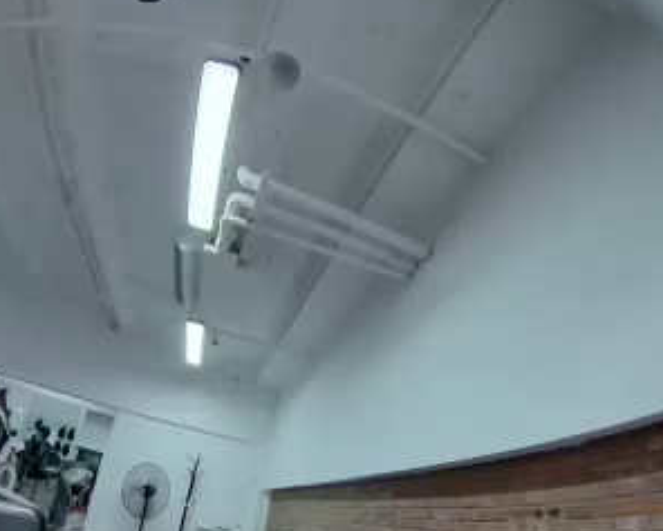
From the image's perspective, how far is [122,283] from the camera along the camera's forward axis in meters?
3.715

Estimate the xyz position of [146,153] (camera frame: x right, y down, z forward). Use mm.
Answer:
(-1381, -937, 2485)

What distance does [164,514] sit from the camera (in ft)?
10.673

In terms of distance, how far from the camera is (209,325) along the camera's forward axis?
3813 millimetres

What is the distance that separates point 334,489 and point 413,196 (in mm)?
2306

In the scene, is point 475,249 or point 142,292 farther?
point 142,292

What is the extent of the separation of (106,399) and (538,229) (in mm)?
5257

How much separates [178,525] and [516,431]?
14.446ft

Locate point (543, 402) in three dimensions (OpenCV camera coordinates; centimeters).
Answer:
(74.3, 41.9, 100.7)

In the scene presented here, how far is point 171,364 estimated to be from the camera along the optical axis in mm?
4671

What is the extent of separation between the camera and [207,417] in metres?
4.346

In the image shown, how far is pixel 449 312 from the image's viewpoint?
5.794 ft

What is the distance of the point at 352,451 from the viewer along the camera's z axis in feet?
6.823

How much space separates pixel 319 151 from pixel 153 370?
4.076 m

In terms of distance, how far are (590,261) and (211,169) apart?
1.920 metres

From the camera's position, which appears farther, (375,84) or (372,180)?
(372,180)

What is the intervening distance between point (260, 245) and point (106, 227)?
5.650ft

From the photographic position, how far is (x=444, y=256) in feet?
6.669

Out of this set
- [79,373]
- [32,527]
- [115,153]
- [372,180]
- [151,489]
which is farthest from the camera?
[79,373]

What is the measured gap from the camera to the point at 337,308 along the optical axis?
3.260 metres

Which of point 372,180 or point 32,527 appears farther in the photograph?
point 372,180

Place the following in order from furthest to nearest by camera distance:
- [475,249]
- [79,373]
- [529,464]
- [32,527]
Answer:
[79,373] > [475,249] > [529,464] > [32,527]

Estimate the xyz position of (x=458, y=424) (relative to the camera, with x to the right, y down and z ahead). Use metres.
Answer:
(0.577, 0.664, 1.333)
